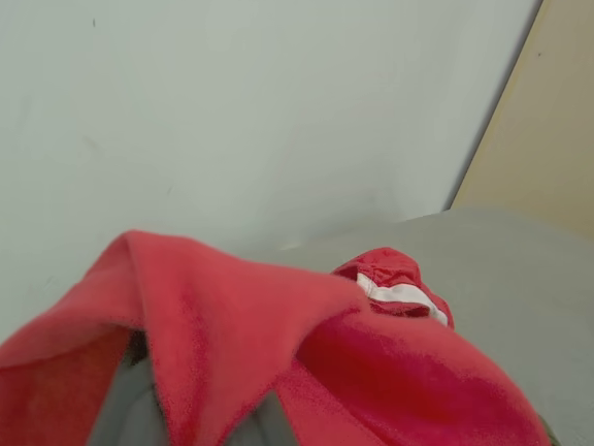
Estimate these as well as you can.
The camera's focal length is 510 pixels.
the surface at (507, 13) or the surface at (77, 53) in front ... the surface at (77, 53)
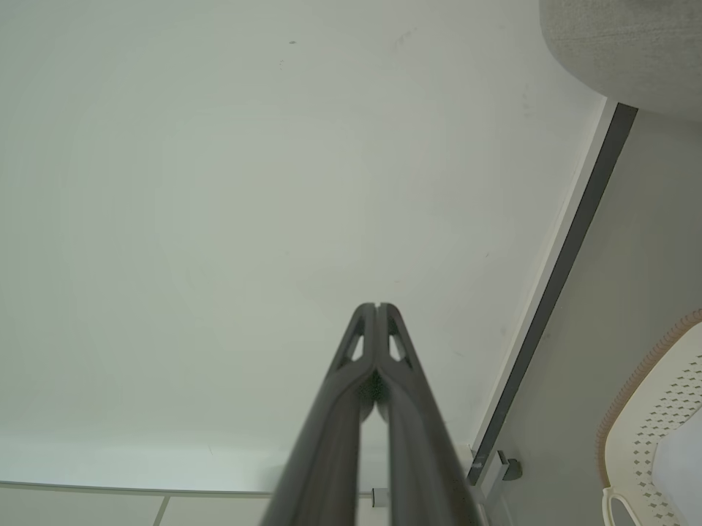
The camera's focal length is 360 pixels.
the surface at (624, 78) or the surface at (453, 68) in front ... the surface at (624, 78)
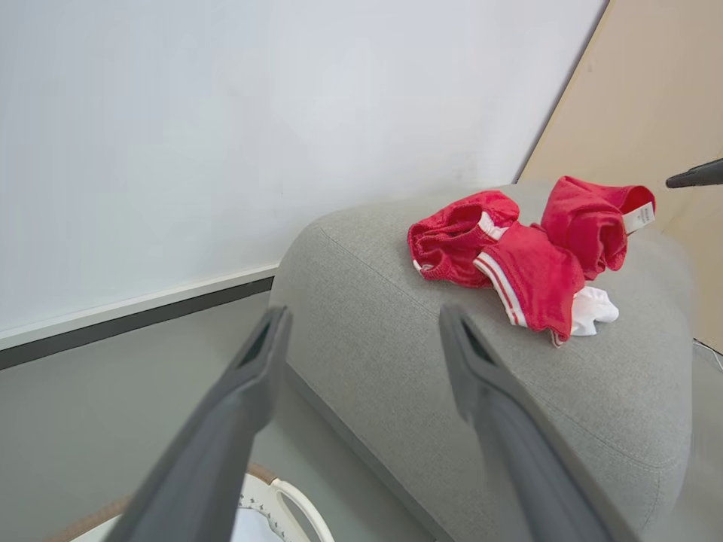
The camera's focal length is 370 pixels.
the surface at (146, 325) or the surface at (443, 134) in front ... the surface at (146, 325)
